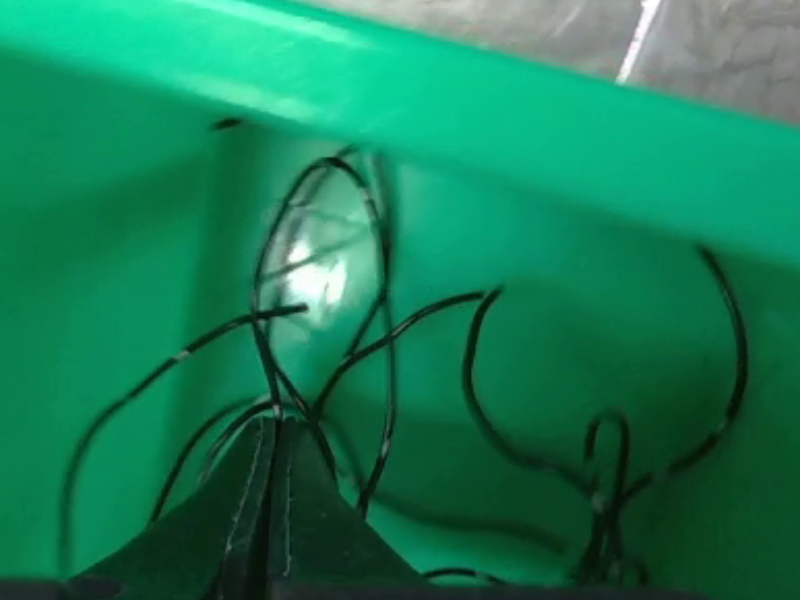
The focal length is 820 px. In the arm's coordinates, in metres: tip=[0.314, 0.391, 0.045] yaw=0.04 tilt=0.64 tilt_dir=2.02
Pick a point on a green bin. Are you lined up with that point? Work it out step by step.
Green bin: pixel (459, 92)
Spot straight below the gripper: (305, 405)
Error right in the picture ≈ 0.037 m
Error up in the picture ≈ 0.061 m
Picture right, in the arm's axes = (cos(yaw), sin(yaw)) = (cos(0.04), sin(0.04)) = (0.999, 0.040)
Picture up, in the arm's axes = (-sin(yaw), cos(yaw)) = (-0.040, 0.999)
Move = error right × picture right + error up × picture up = 0.037 × (0.999, 0.040) + 0.061 × (-0.040, 0.999) = (0.035, 0.062) m
Target = tip + move = (0.314, 0.391) + (0.035, 0.062) = (0.349, 0.453) m
Length of the move = √(0.035² + 0.062²) = 0.071 m
Lined up (within 0.02 m)? 0.071 ≥ 0.02, so no
